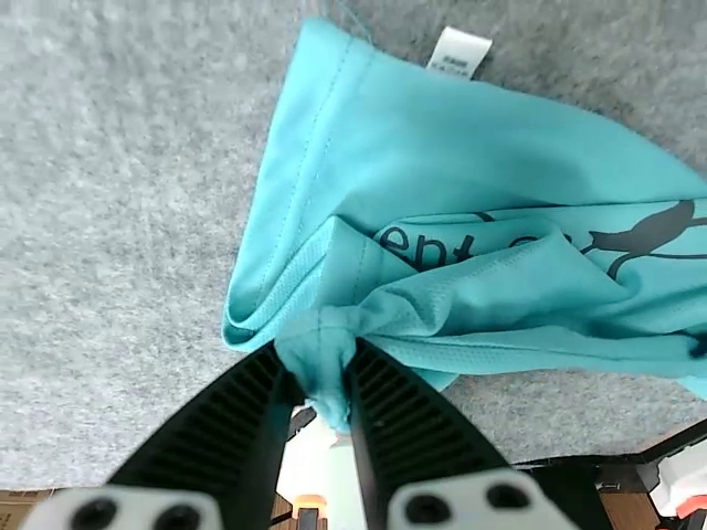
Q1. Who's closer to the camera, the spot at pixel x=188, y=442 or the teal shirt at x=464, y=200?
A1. the spot at pixel x=188, y=442

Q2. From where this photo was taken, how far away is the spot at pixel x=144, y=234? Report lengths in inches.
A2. 7.1 inches

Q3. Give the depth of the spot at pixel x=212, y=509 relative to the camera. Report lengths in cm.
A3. 7.2 centimeters

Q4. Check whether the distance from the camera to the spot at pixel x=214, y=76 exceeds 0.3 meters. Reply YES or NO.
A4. NO

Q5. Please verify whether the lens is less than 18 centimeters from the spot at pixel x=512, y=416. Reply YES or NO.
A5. NO

